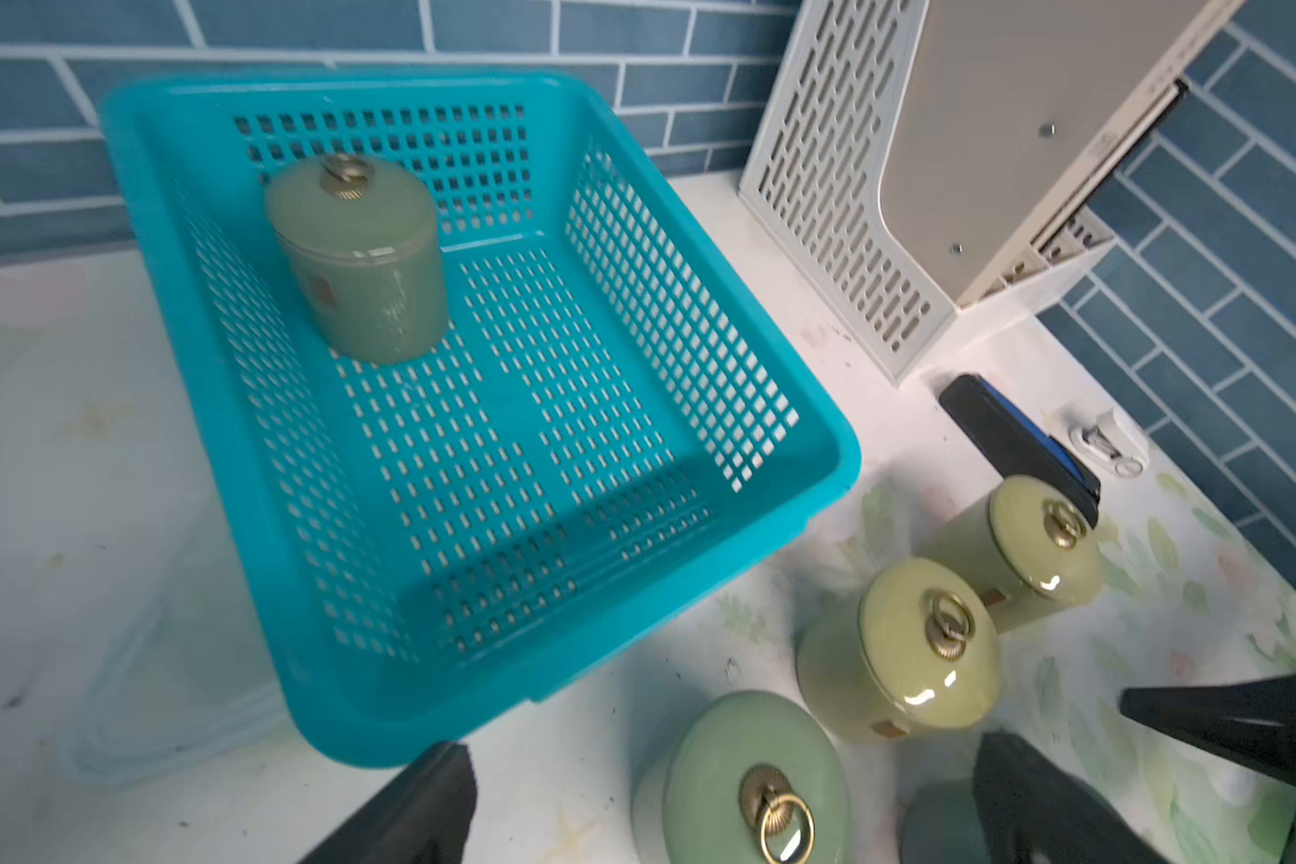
**Question:** Which would need a bigger patch of clear table to be put down, the tea canister at (348, 207) or the teal basket at (490, 503)?
**Answer:** the teal basket

**Question:** A case fits the tea canister at (348, 207) snugly. Would there be room to spare if the teal basket at (490, 503) were put in it instead?
**Answer:** no

